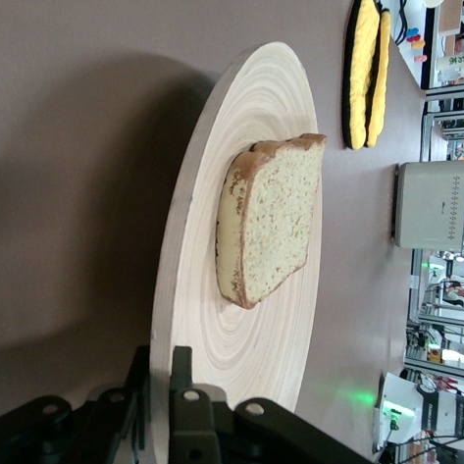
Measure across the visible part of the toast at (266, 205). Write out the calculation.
True size ≈ 10.5 cm
Edge pixels: (248, 309), (278, 141)
Size in the image = √((278 − 248)² + (309 − 141)²) = 171 px
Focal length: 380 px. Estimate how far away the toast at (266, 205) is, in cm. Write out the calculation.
Distance from the camera = focal length × true size / size in the image = 380 × 10.5 / 171 = 23.3 cm
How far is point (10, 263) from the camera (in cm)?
15.9
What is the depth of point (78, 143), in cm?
18.3
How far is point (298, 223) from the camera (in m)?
0.284
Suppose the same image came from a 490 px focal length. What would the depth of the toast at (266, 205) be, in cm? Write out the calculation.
Distance from the camera = focal length × true size / size in the image = 490 × 10.5 / 171 = 30.1 cm
